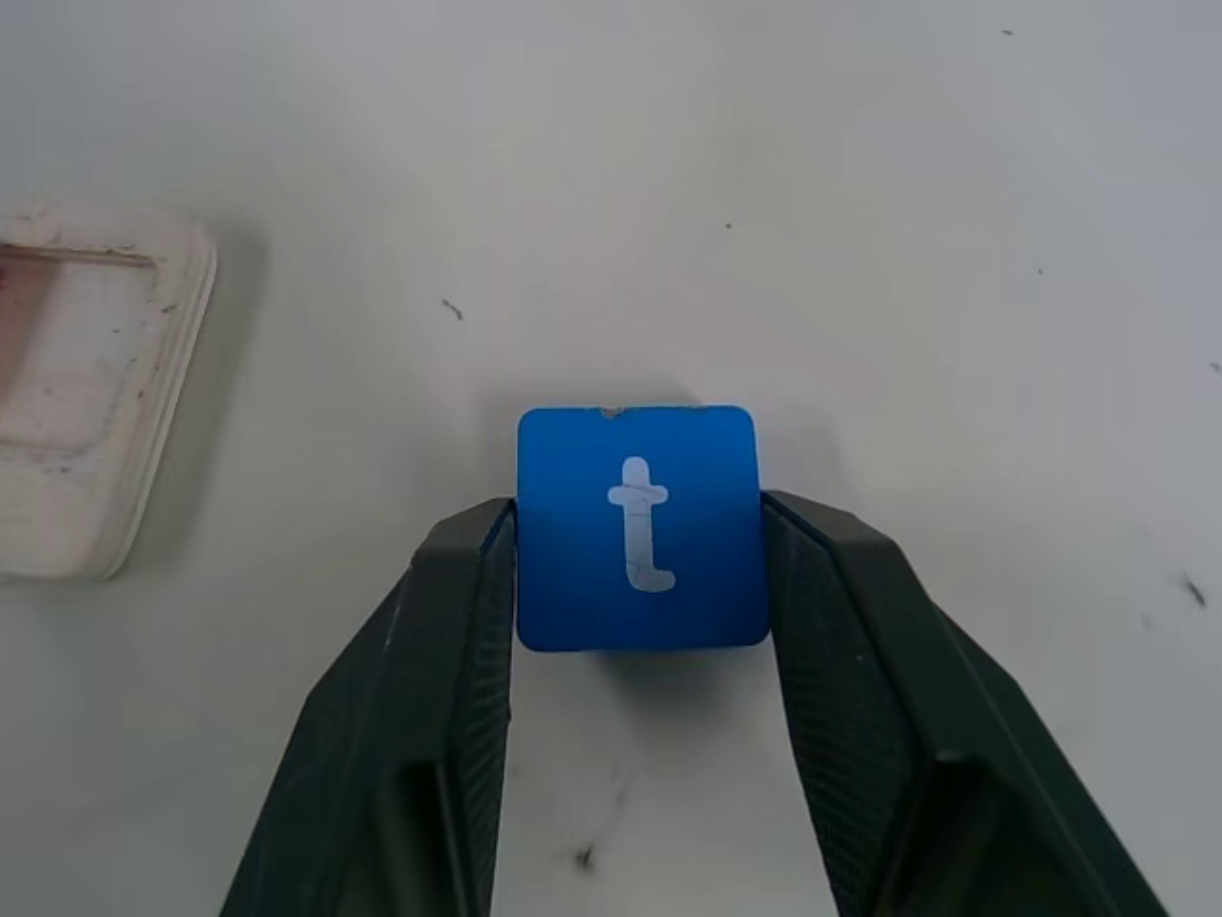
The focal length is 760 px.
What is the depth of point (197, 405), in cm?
11.9
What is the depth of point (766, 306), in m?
0.13
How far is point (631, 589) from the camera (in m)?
0.10
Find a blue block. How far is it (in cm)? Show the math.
Location: (638, 497)
Edges: (639, 409), (643, 648)
Size in pixels = sqrt((643 - 639)**2 + (648 - 409)**2) = 239 px
Physical size ~ 3.1 cm
Distance from the camera = focal length * physical size / size in pixels = 760 * 3.1 / 239 = 9.9 cm
